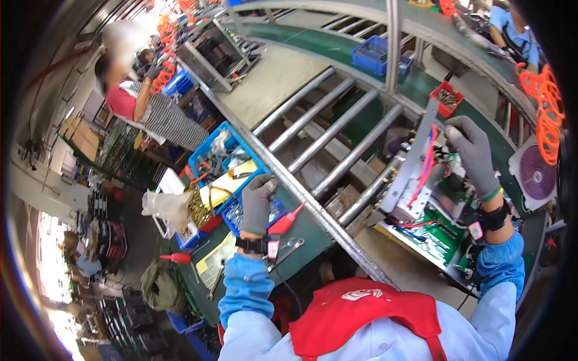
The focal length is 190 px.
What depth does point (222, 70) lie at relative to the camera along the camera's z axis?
0.974 m

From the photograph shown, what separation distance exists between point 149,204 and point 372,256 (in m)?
0.812

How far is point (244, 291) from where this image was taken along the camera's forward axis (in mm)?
307

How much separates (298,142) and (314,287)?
108.5 centimetres

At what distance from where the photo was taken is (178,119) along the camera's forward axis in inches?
41.73

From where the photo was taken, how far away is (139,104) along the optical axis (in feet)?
2.390

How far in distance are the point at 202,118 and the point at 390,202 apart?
1.823 metres

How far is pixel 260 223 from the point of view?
39.6 cm

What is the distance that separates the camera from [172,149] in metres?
1.650

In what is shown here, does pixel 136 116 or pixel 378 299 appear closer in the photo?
pixel 378 299

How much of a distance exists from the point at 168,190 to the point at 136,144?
1.306 meters

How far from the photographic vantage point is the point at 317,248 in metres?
0.592

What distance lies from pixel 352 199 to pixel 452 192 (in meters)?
0.635

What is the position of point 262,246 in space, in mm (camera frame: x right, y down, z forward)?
(-63, 157, 393)

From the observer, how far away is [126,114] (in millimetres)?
699

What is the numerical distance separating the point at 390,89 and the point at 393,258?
2.371 ft

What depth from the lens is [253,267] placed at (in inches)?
13.56

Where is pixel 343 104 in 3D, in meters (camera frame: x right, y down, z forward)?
(0.491, -0.677, 1.595)

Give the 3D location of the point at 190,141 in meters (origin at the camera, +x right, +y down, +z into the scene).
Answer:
(-0.712, -0.247, 1.157)
